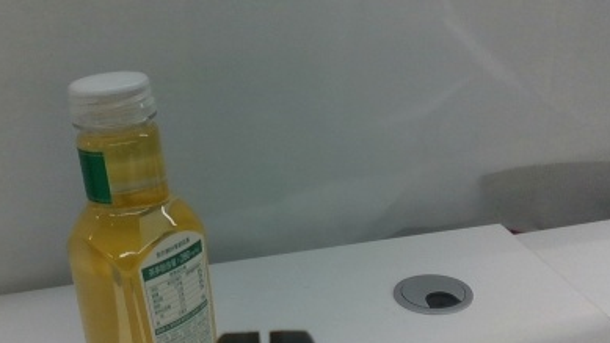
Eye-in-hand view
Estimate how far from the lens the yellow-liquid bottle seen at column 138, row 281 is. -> Close to 33.0 cm.
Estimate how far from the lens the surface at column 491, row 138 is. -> Close to 66.8 cm.
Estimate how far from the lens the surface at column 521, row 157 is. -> Close to 68.4 cm.
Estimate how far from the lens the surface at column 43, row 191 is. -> Close to 55.2 cm.
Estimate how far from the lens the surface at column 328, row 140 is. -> Close to 61.5 cm.
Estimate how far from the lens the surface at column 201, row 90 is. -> Close to 56.4 cm.
